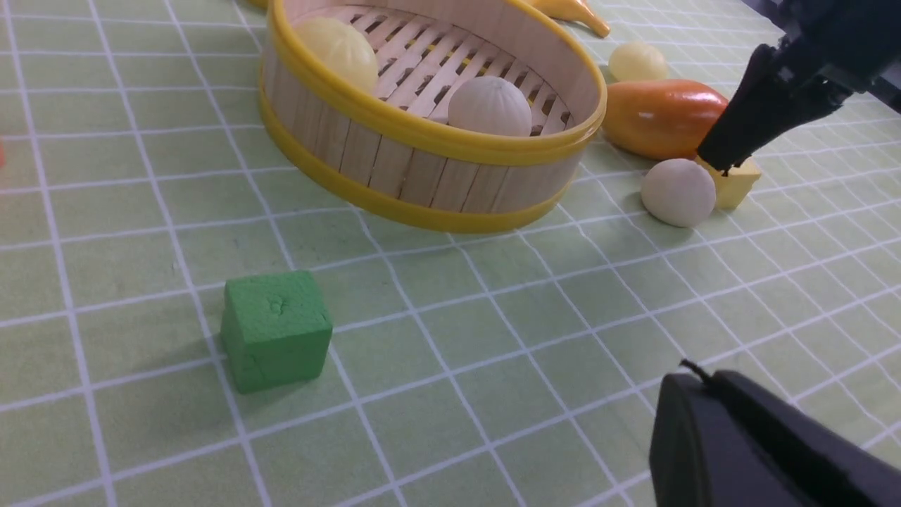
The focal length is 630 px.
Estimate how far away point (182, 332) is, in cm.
27.1
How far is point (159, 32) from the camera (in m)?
0.42
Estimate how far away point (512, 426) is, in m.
0.29
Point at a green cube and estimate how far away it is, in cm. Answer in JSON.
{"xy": [276, 330], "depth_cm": 24.7}
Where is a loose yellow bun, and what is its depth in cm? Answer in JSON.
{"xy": [638, 61], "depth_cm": 57.9}
